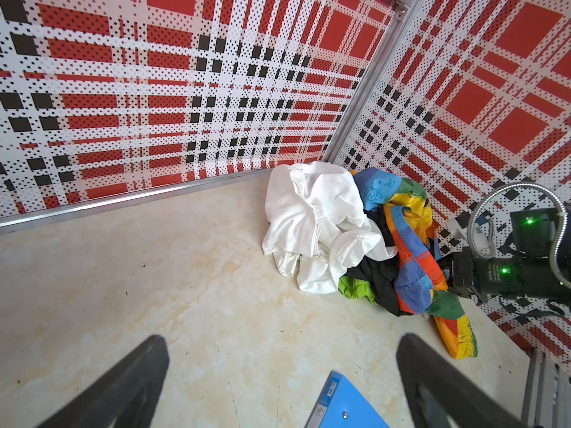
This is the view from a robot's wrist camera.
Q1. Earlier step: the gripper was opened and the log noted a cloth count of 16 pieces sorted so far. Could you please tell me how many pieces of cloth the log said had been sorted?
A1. 16 pieces

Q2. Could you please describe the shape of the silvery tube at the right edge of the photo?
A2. It curves round in an arch, like a hook.

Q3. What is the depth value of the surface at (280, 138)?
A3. Roughly 69.6 centimetres.

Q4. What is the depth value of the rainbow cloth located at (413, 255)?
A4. About 43.0 centimetres.

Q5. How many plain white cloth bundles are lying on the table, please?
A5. Just one.

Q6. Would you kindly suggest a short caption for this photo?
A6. Crumpled fabrics in a work area corner

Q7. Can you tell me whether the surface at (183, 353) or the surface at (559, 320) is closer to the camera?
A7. The surface at (183, 353) is closest.

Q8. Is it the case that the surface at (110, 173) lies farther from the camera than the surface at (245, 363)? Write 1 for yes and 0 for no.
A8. 1

